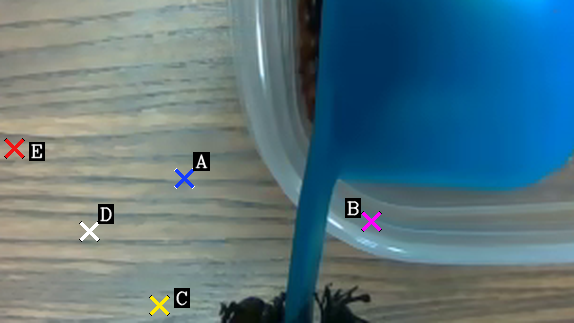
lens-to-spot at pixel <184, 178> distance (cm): 20.5
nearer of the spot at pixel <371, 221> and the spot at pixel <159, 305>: spot at pixel <371, 221>
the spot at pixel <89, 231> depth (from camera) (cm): 21.0
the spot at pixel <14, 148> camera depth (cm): 20.1
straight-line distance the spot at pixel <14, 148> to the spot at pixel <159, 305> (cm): 7.2
